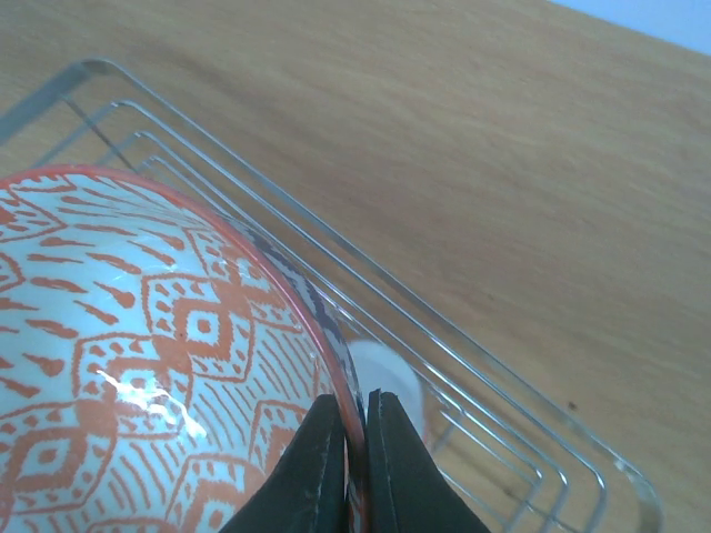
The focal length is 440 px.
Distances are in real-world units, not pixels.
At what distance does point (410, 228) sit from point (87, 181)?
273 millimetres

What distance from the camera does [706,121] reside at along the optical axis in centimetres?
39.3

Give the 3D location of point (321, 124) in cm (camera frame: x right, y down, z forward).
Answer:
(-2.7, -12.2, 38.6)

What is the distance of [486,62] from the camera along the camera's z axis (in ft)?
1.347

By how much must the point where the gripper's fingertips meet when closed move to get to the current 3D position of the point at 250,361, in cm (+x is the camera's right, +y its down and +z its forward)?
(-3.0, -0.6, 2.9)

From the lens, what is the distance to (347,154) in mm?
376

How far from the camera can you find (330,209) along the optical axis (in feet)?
1.180

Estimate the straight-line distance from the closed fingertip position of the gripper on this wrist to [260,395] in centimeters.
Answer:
4.0

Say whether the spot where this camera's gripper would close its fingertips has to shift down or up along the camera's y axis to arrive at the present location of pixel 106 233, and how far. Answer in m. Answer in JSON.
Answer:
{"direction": "up", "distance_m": 0.042}

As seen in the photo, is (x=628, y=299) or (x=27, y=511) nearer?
(x=27, y=511)

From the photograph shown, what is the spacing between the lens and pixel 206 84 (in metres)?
0.397

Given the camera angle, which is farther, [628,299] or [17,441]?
[628,299]

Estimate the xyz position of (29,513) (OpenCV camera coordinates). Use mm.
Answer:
(-91, 71, 122)

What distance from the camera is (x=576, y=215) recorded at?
1.185ft

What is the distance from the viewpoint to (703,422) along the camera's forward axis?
0.311 m

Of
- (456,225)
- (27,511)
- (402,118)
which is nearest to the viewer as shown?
(27,511)

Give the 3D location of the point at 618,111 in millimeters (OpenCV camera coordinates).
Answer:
(243, -139, 395)

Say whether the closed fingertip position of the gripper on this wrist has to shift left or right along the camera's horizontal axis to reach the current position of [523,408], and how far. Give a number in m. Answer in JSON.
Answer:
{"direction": "right", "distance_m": 0.122}

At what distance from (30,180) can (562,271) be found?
1.130 feet

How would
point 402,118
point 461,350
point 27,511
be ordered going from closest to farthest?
point 27,511, point 461,350, point 402,118

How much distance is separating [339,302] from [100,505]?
0.731 feet

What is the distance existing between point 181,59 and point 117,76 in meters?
0.060

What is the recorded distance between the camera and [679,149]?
1.259 ft

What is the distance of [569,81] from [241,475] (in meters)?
0.432

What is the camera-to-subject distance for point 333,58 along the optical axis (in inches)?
16.11

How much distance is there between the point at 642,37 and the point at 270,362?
1.631 ft
